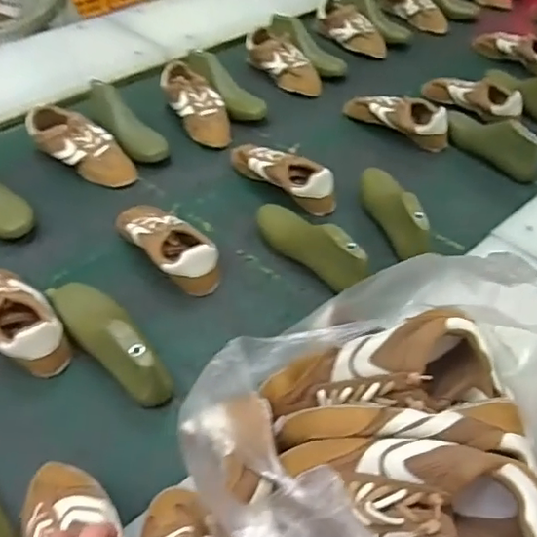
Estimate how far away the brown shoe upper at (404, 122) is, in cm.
116.6
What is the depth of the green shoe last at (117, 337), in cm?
76.2
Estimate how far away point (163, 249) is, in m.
0.865
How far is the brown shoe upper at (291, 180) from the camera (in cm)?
102.5
